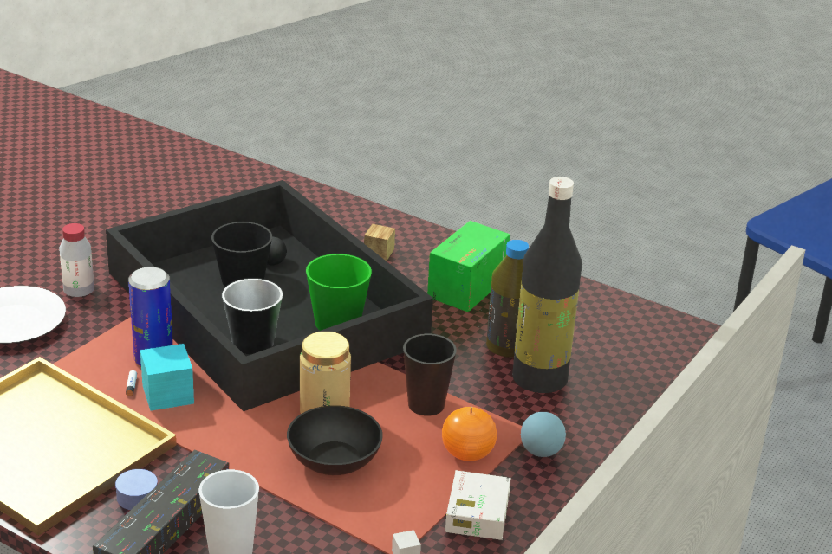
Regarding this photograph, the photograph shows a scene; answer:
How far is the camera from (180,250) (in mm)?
2190

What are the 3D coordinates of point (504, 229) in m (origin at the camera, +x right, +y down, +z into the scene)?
(0.243, -0.129, 3.952)

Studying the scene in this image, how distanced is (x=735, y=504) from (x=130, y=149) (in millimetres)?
1169

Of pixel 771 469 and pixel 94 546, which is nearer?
pixel 94 546

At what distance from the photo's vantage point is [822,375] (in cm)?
343.1

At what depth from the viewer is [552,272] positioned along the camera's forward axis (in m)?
1.846

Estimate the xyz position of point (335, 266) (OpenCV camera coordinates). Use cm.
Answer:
(-11.4, -1.5, 205.2)

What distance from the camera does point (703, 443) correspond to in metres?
1.851

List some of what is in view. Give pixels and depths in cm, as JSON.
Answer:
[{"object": "cylinder", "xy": [133, 486], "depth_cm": 171.0}, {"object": "cube", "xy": [167, 376], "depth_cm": 185.0}]

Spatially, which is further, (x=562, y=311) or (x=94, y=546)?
(x=562, y=311)

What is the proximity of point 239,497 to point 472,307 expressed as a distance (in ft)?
1.964

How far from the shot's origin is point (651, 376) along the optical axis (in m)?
1.990

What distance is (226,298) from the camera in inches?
77.64

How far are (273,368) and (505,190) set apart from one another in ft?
7.686

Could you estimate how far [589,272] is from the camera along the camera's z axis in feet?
12.411

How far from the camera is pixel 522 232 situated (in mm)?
3945

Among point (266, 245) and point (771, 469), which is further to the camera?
point (771, 469)

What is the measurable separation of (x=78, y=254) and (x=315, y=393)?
18.08 inches
